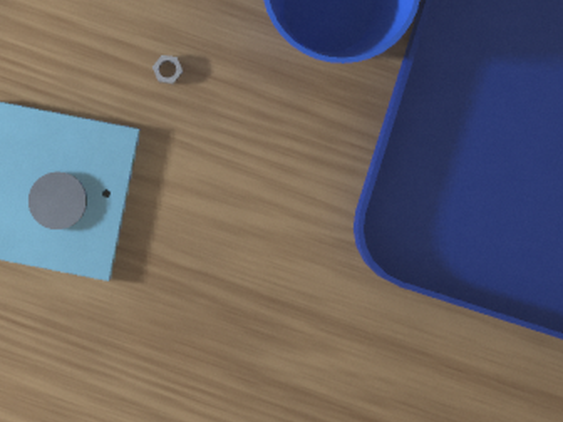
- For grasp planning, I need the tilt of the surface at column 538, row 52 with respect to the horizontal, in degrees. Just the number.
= 0
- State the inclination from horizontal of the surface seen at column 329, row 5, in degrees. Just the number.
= 0
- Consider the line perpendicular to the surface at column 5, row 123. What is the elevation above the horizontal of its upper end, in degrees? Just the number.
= 90
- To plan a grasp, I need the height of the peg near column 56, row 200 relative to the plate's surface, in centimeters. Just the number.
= 0.6
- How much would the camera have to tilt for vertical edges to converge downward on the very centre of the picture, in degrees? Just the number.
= 3
